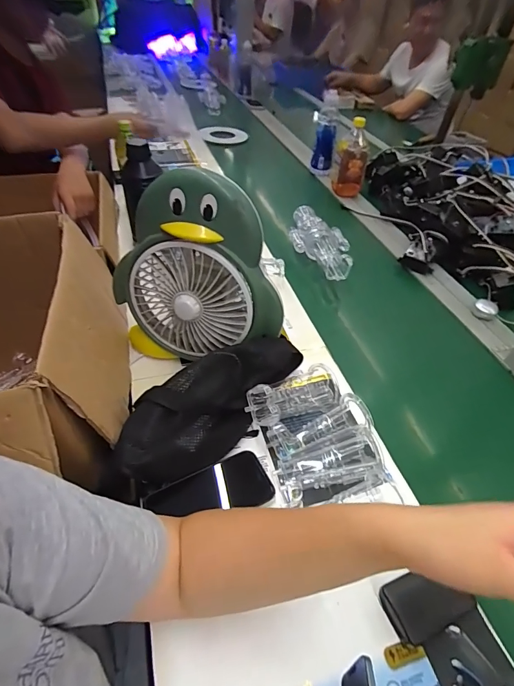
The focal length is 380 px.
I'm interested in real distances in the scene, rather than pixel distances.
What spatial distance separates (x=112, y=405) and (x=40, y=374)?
0.458 ft

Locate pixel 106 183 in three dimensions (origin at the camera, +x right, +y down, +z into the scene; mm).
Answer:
(-406, -432, 1029)

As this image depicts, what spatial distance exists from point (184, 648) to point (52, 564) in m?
0.190

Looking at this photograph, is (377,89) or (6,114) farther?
(377,89)

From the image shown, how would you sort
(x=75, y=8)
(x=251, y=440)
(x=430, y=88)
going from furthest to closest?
(x=430, y=88)
(x=75, y=8)
(x=251, y=440)

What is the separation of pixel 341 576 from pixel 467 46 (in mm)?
1459

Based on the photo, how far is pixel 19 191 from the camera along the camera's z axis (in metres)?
1.051

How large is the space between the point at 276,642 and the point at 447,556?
0.234 metres

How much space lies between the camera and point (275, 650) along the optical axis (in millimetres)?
371

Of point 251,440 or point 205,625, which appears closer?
point 205,625

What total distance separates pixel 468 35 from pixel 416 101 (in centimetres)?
73.3

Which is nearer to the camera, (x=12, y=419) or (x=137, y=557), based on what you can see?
(x=137, y=557)

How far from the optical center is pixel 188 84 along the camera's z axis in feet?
7.109

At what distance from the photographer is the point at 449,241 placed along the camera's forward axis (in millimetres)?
862

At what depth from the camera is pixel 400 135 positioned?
6.504 feet

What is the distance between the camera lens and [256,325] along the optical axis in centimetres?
54.9

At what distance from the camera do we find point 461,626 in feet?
1.291

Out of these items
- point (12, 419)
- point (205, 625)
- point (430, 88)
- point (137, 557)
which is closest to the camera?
point (137, 557)

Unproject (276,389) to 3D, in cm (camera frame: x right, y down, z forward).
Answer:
(2.8, 6.5, 53.3)

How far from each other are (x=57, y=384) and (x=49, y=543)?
15.4cm

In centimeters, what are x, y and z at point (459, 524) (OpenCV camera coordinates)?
(13.0, 11.6, 24.4)

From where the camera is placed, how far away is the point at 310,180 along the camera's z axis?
4.458 ft

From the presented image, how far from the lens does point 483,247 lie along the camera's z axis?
84.7cm
